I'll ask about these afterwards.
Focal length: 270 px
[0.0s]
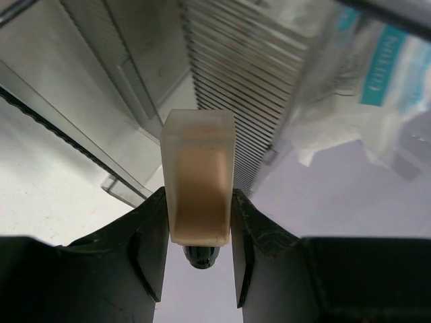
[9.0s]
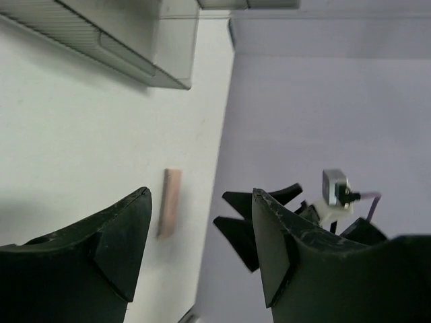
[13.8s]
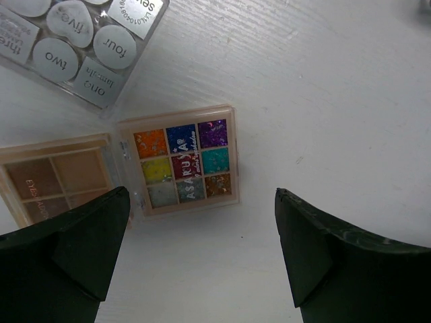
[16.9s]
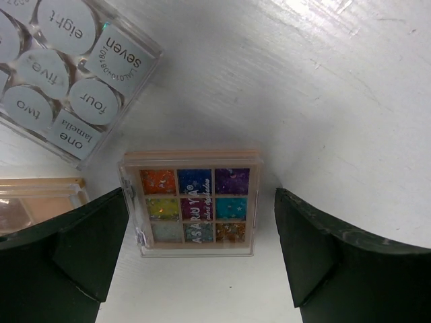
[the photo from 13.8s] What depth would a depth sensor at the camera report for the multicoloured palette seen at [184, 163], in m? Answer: 0.168 m
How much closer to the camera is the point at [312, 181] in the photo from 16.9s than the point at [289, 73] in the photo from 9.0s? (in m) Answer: 0.611 m
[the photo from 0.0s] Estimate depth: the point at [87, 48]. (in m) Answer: 0.197 m
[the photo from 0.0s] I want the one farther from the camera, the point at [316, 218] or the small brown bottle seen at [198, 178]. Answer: the point at [316, 218]
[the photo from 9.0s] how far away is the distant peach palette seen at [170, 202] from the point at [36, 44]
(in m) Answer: 0.266 m
